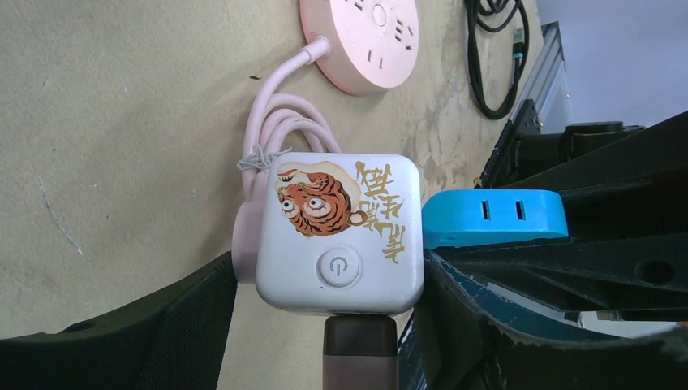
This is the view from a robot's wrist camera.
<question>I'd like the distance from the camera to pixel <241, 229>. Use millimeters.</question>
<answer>It's 127 mm away.</answer>
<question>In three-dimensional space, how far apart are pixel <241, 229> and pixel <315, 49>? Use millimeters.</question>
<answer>Around 139 mm.</answer>
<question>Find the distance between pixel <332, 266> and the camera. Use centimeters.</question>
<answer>11.2 cm, roughly.</answer>
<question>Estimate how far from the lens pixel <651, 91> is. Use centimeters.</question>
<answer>Its depth is about 60.9 cm.</answer>
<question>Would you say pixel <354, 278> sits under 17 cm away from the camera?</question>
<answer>Yes.</answer>
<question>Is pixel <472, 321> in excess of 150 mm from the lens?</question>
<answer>No.</answer>
